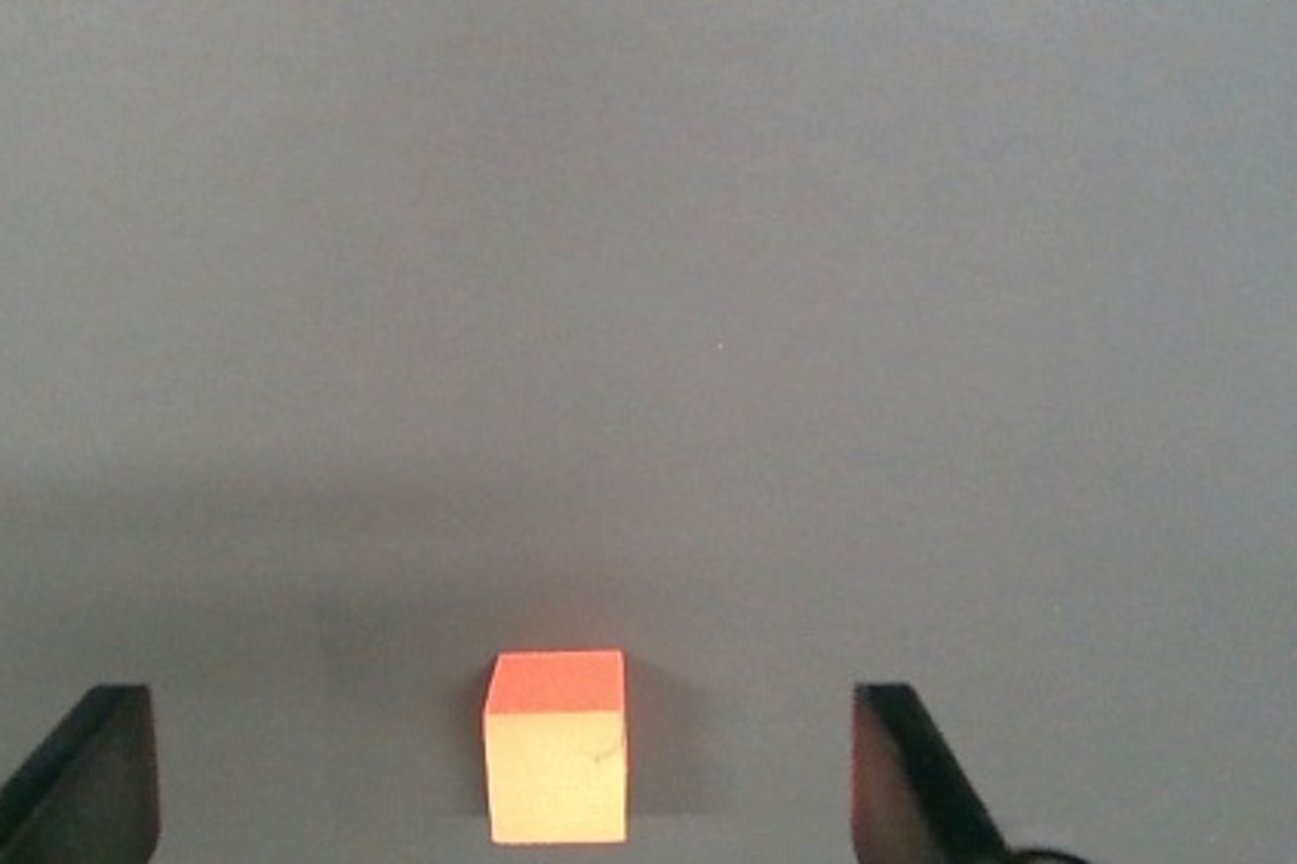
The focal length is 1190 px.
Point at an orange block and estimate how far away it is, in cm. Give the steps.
Position in the image: (554, 714)
Endpoints: (554, 653), (554, 840)
Size in pixels = 840 - 653 = 187 px
Physical size ≈ 8.3 cm
Depth = focal length × physical size / size in pixels = 1190 × 8.3 / 187 = 52.8 cm
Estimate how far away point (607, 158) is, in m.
0.542
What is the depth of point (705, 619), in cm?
57.2
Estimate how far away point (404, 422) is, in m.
0.567
